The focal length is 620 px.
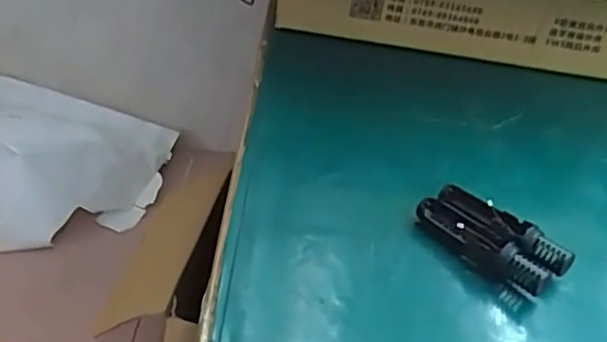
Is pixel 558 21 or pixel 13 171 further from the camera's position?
pixel 13 171

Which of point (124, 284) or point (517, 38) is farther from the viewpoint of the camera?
point (124, 284)

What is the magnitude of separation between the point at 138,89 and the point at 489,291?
151.0 centimetres

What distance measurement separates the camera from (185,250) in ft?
5.562

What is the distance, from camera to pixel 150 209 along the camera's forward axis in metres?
1.654

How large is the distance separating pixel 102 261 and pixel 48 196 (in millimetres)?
209

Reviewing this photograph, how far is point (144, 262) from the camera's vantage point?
161.3 centimetres

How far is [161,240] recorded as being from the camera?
65.30 inches

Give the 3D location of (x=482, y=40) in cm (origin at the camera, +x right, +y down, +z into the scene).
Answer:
(22.5, -16.4, 79.7)

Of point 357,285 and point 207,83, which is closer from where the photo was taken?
point 357,285

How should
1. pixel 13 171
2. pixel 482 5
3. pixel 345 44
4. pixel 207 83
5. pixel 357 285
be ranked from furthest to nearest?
pixel 207 83 > pixel 13 171 > pixel 345 44 > pixel 482 5 > pixel 357 285

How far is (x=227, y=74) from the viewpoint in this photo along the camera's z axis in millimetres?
1573

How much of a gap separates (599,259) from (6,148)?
4.329ft

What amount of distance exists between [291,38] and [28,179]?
2.995 feet

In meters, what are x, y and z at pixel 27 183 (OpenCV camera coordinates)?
(-0.674, 0.030, 1.470)

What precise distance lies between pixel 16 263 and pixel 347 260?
4.006ft

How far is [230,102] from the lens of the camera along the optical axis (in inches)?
63.81

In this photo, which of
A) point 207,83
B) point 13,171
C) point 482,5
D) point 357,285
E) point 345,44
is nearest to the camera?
point 357,285

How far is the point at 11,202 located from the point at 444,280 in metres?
1.268

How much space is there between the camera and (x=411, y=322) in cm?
47.1

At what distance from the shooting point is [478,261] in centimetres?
52.1

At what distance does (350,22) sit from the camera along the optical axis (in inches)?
31.27

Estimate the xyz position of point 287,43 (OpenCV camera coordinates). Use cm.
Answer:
(-2.4, -17.8, 87.0)
